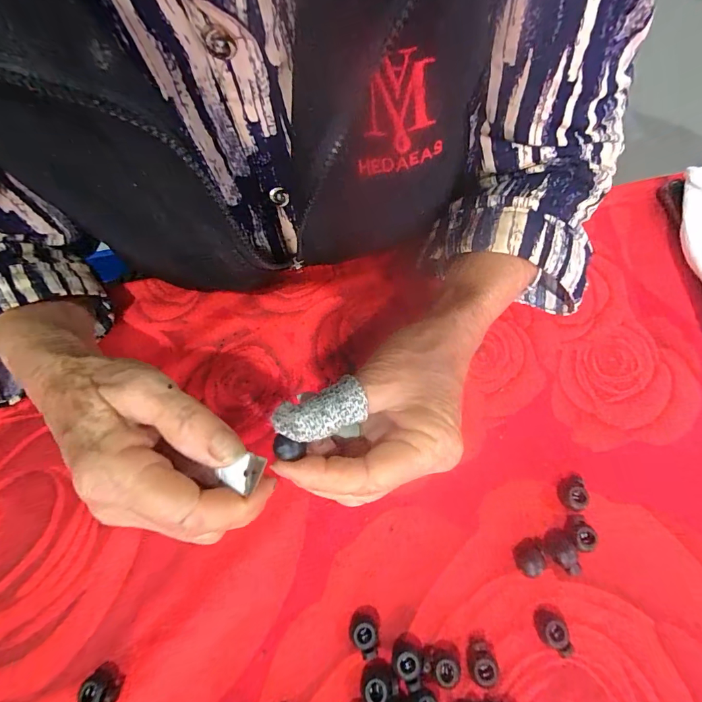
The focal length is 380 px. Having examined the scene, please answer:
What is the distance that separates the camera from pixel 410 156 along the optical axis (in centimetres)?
20.8

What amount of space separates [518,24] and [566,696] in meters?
0.346

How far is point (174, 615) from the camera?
21.7 cm

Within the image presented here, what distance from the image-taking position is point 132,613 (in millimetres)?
219

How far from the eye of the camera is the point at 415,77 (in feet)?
0.574

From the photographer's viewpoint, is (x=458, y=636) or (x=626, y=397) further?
(x=626, y=397)

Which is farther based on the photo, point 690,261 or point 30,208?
point 690,261

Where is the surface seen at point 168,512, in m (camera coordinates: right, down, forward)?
(-0.074, 0.065, 0.154)

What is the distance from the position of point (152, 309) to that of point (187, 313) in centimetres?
2.8

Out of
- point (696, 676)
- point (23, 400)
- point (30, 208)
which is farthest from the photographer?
point (23, 400)

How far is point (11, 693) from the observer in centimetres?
20.4

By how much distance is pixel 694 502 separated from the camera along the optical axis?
0.769 ft

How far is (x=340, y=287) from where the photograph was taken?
291mm

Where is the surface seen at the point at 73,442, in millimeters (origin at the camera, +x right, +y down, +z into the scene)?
(-117, 38, 159)

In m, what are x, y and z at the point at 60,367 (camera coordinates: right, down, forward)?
(-0.144, 0.008, 0.186)

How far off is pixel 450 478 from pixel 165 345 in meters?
0.219

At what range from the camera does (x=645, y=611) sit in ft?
0.713

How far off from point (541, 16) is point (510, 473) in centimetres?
25.1

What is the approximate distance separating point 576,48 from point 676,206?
176mm

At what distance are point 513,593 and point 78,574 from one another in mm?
254

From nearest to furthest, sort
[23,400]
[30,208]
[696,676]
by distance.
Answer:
[696,676]
[30,208]
[23,400]

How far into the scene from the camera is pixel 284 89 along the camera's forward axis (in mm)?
180

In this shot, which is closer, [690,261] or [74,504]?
[74,504]
